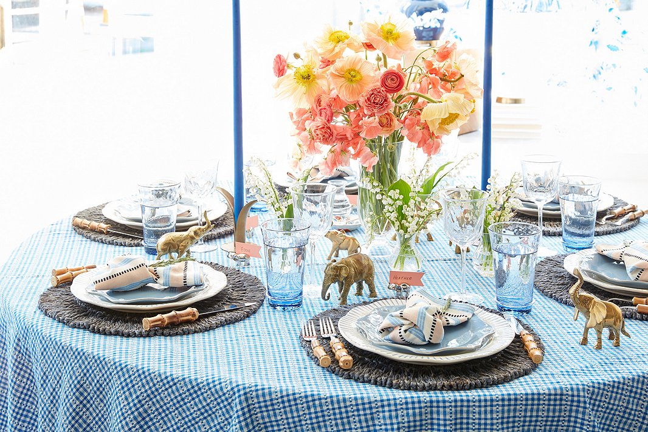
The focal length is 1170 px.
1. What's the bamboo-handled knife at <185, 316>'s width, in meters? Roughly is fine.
0.02 meters
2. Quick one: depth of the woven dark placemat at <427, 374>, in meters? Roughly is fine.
1.81 meters
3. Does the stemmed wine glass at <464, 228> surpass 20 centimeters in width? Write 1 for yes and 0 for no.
0
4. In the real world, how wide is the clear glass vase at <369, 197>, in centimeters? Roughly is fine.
8 centimeters
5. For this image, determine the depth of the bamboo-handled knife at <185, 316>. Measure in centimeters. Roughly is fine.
199 centimeters
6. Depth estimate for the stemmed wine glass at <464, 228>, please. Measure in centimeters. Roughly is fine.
207 centimeters
